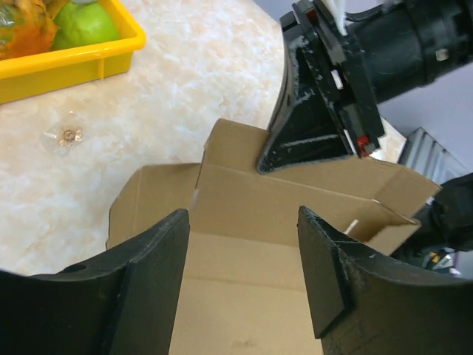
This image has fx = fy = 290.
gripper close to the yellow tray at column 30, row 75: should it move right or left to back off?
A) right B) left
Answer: A
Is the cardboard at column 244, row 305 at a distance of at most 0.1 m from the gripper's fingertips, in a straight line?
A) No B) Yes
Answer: A
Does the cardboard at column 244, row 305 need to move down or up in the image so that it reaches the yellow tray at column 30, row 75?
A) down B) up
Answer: B
